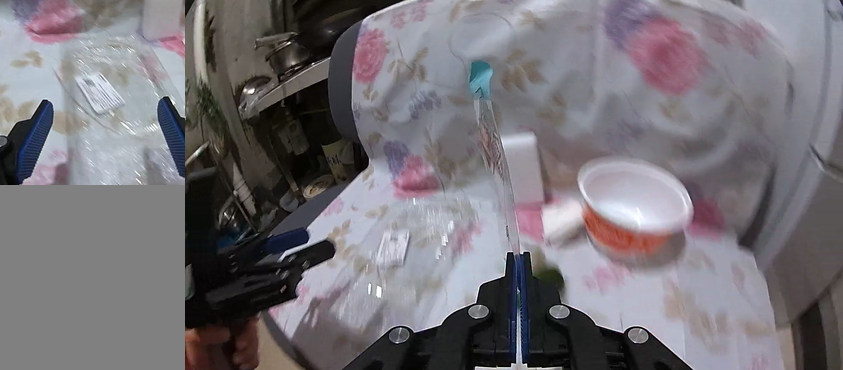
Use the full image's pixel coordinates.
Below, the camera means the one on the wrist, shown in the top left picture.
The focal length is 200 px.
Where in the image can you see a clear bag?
(114, 94)

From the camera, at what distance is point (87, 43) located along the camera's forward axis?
32.2 centimetres

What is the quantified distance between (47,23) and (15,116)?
0.612 ft

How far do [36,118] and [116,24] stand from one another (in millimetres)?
296

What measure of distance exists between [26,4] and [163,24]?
0.256m

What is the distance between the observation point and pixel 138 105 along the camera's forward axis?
0.235m

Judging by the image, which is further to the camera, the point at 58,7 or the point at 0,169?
the point at 58,7

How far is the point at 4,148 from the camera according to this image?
7.6cm

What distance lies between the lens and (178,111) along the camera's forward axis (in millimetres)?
230

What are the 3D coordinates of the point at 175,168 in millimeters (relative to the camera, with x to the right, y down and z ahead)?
(84, 83, 182)

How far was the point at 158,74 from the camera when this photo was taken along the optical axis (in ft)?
0.901

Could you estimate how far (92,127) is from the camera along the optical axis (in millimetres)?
215

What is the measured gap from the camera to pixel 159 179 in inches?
6.90

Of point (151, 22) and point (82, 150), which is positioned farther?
point (151, 22)

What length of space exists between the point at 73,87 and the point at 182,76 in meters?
0.162

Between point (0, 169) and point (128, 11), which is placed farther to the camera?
point (128, 11)

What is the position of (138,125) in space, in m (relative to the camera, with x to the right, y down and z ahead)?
(0.051, 0.038, 0.217)

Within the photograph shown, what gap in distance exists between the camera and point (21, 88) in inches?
9.97
